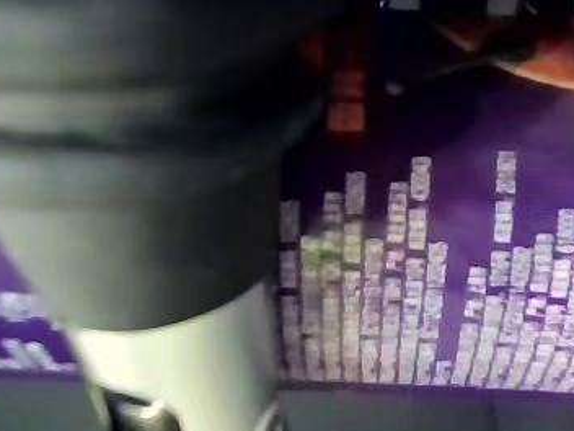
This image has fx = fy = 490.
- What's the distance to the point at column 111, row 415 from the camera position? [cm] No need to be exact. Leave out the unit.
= 7
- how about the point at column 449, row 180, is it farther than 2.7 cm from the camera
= yes
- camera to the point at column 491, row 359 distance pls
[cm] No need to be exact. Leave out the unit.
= 7
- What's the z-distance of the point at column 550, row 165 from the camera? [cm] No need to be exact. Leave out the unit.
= 7
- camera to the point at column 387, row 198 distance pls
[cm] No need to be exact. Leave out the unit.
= 7
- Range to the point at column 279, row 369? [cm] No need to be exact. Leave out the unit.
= 8
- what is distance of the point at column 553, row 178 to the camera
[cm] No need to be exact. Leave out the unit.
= 7
